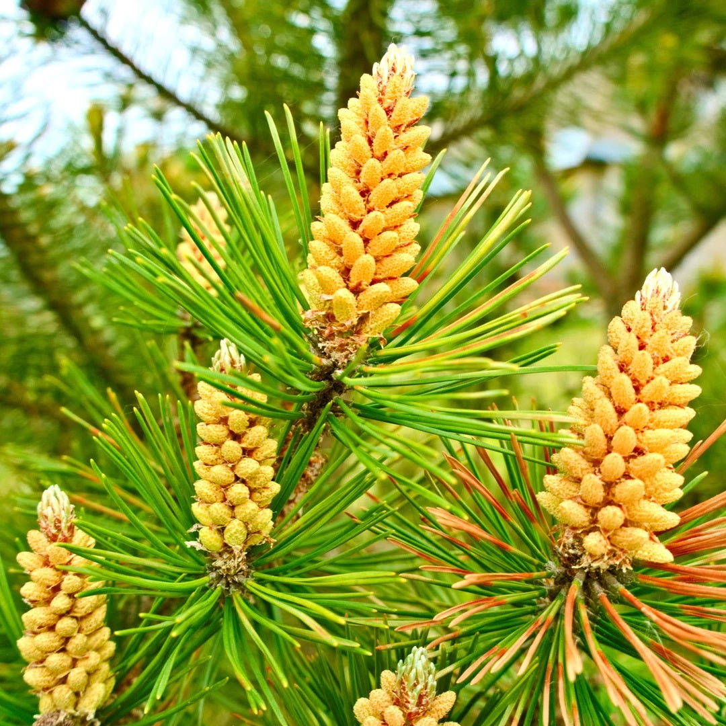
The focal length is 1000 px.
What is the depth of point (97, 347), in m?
0.473
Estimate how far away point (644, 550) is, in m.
0.229
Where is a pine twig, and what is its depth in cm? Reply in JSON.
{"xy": [157, 83], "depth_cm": 50.8}
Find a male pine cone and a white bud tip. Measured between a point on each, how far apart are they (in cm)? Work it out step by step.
Male pine cone: at (370, 208), depth: about 23.9 cm
White bud tip: at (56, 514), depth: about 24.1 cm
Difference in the image plane: about 10.5 cm
Depth difference = 24.1 - 23.9 = 0.2 cm
Distance = sqrt(difference in the image plane^2 + depth difference^2) = sqrt(10.5^2 + 0.2^2) = 10.5 cm
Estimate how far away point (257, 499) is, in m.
0.242
